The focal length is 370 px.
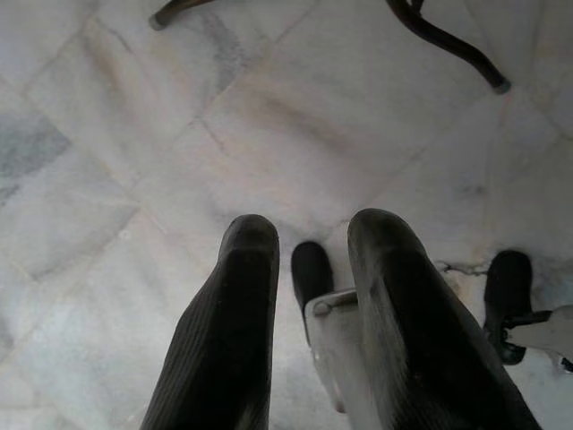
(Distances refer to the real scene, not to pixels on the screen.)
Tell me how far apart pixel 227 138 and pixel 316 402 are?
500 millimetres

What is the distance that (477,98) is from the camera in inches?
25.02

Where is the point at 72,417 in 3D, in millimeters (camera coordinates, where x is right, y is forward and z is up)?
(-408, 680, -380)

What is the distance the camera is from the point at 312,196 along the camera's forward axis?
2.143 feet

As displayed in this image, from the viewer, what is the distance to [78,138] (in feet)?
2.22

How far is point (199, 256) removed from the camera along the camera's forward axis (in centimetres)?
66.4

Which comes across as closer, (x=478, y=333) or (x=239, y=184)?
(x=478, y=333)

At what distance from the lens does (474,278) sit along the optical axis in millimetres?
642

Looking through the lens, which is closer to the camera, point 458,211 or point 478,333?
point 478,333

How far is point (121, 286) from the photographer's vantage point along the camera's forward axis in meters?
0.67

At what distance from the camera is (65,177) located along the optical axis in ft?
2.23

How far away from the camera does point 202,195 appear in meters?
0.66

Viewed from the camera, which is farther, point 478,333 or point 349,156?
point 349,156

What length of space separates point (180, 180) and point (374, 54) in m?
0.41

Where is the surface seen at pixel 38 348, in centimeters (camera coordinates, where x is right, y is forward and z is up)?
(-47.7, 68.4, -25.2)

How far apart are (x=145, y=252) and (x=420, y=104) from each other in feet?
1.84

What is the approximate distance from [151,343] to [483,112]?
72.8 cm

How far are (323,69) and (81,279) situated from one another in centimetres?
59.0

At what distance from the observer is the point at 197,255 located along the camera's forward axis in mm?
664

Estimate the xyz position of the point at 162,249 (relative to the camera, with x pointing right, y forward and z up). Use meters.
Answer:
(-0.234, 0.668, -0.064)

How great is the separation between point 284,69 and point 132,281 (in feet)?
1.56
